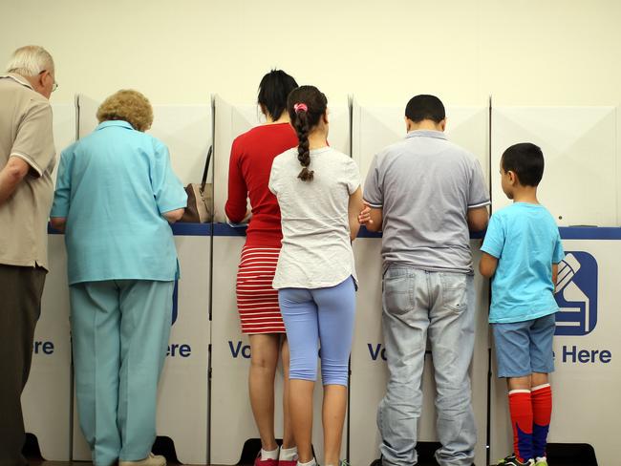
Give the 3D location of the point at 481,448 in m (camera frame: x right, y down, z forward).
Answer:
(0.68, 0.86, 5.71)

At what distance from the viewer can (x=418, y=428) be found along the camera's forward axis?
5.72 meters

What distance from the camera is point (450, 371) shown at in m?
5.33

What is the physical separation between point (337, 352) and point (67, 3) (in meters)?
4.50

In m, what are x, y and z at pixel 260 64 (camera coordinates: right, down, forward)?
(-0.30, -1.01, 8.52)

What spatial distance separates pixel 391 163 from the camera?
17.7ft

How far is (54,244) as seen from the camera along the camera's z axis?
5.92 m

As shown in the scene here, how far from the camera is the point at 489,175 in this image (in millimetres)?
6211

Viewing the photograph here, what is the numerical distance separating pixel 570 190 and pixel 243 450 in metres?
1.82

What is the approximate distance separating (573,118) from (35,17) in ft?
12.4

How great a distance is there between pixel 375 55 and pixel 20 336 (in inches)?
163

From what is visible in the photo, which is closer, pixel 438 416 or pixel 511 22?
pixel 438 416

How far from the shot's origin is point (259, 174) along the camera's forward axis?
525 centimetres

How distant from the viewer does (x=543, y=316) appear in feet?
17.5

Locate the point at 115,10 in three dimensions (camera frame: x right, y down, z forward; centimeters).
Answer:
(-117, -133, 857)

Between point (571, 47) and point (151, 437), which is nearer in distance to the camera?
point (151, 437)

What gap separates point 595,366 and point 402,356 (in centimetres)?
89

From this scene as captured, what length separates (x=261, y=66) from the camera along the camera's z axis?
335 inches

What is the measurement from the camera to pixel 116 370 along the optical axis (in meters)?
5.42

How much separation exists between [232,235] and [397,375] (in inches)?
37.8
